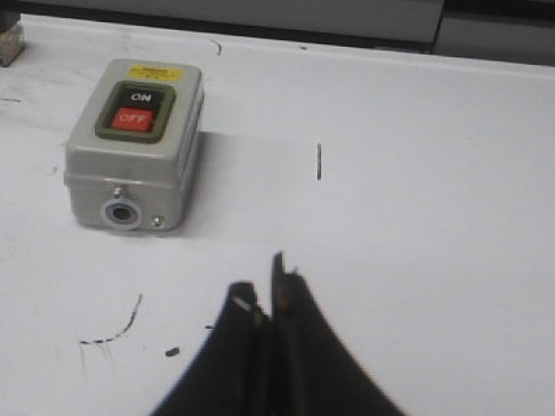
[request] Give me the depth of the surface at [333, 146]. Round it. Spell it out.
[reply] forty-one centimetres
[request] which is deeper the surface at [443, 1] or the surface at [501, 286]
[reply] the surface at [443, 1]
[request] What distance is there between the surface at [37, 286] and the surface at [501, 286]? Round it. Spell it out.
[reply] twenty-two centimetres
